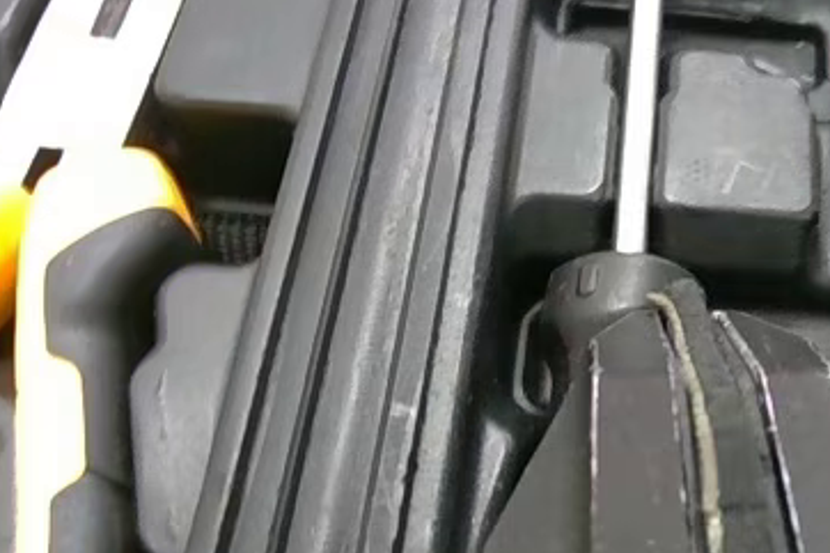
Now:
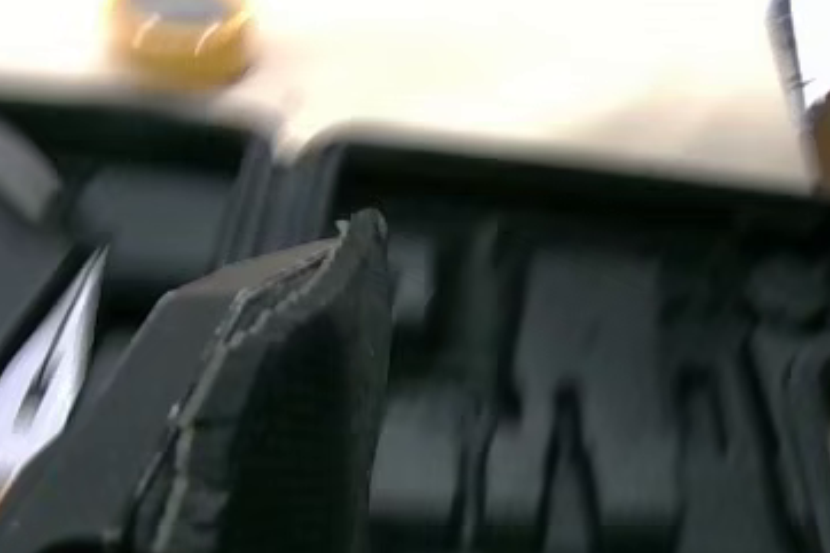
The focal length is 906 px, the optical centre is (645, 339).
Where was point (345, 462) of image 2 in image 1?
on the gripper
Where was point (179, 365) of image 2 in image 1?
on the gripper
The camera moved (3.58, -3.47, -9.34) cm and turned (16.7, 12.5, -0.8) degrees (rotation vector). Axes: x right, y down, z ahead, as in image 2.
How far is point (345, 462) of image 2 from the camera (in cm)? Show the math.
In image 1: it moves with the camera, so can't triangulate
Depth ≈ 7.8 cm
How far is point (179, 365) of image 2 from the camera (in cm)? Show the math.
In image 1: it moves with the camera, so can't triangulate
Depth ≈ 6.2 cm
